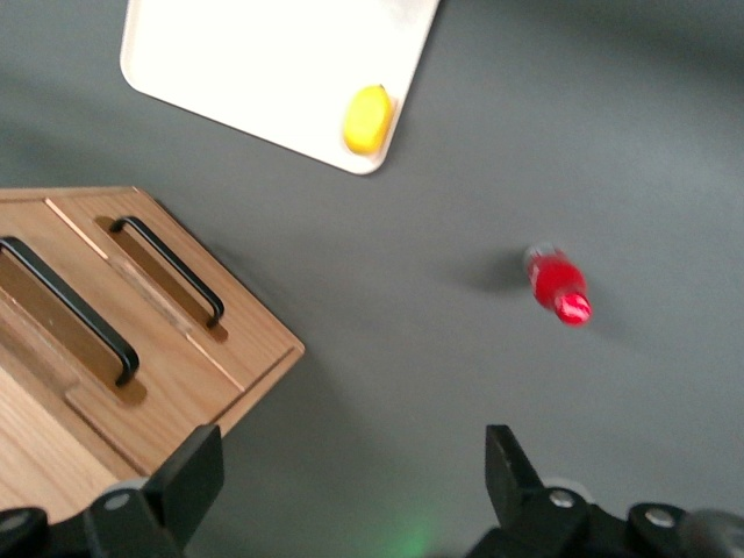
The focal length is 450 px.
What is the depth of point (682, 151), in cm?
50.4
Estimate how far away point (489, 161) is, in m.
0.547
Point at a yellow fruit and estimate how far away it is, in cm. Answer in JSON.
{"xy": [369, 119], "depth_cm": 51.6}
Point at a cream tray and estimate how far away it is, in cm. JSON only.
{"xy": [257, 70], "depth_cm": 57.0}
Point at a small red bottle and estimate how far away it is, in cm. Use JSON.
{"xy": [558, 288], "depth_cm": 41.4}
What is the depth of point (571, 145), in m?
0.525
